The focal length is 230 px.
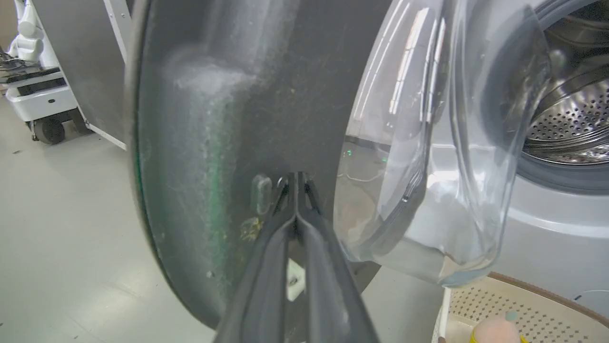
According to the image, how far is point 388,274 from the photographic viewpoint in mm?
606

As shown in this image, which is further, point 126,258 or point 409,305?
point 126,258

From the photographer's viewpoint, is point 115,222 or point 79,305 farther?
point 115,222

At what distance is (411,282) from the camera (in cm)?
58.2

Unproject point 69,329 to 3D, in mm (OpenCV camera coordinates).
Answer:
(-572, 409, 534)

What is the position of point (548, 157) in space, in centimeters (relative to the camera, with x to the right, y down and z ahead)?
(45.4, -1.4, 40.1)

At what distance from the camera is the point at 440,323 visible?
1.277 feet

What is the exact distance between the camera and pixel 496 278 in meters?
0.434

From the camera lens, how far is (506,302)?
0.442 meters

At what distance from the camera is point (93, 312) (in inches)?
22.66

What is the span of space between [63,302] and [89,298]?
0.074 m

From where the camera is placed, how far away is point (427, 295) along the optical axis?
55.1cm

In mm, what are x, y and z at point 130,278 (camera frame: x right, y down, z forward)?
(-493, 330, 656)

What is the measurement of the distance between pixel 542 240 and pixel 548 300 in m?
0.112

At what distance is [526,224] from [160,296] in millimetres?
875

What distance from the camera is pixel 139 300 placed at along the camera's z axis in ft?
1.973

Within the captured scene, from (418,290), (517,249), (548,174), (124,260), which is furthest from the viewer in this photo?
(124,260)

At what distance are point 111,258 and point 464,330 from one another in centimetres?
98.4

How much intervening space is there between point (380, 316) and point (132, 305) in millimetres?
630

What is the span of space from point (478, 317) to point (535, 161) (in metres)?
0.343

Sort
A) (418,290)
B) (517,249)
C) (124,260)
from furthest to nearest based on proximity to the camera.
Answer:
(124,260) > (418,290) > (517,249)

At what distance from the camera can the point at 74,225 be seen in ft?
2.693

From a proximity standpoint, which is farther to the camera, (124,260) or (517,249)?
(124,260)
